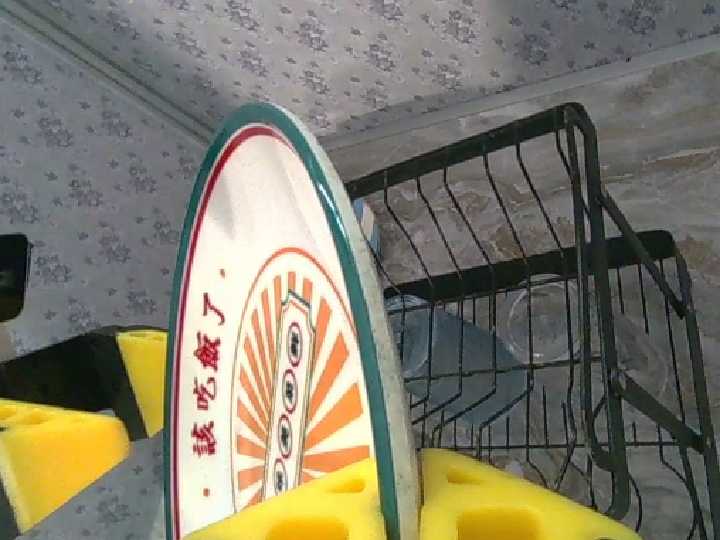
What depth does the camera see point (x=143, y=257) at, in cm? I'd estimate 85.7 cm.
How much larger is the depth of point (x=346, y=75) than that of point (x=231, y=505), in cm? I'd say 52.4 cm.
Need the farther of point (x=189, y=526) and point (x=600, y=503) from the camera. Point (x=600, y=503) sits farther back.
Next, the distance between point (x=468, y=167) and point (x=189, y=526). Report lengths in cm. Best guess: 52.3 cm.
How far back from the lens is point (x=468, y=167), in cm? Estimated at 65.4 cm.
Guess how far point (x=698, y=526) is from the lens. Report lengths in cm. It's 36.5 cm away.
